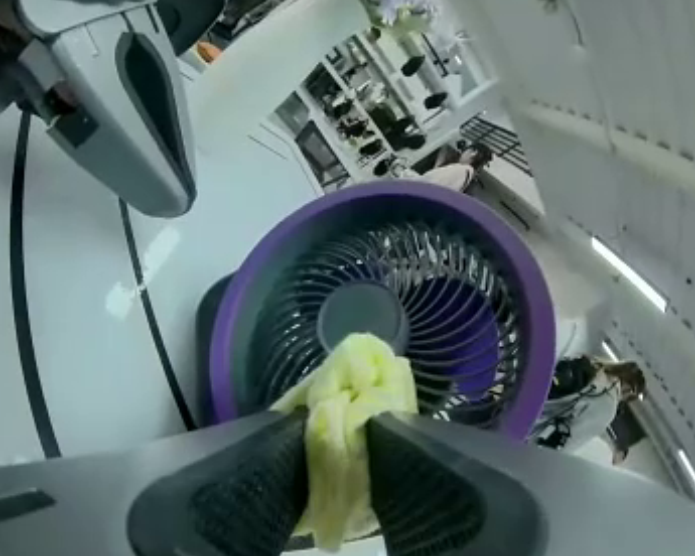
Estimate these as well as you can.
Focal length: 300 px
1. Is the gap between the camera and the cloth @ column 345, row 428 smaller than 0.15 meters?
Yep
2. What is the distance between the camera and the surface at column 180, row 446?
0.066 meters
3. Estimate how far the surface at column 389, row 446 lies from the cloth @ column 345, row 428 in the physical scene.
0.015 meters
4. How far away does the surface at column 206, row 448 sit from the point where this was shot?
0.067 meters
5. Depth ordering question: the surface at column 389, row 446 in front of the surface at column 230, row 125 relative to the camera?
Yep
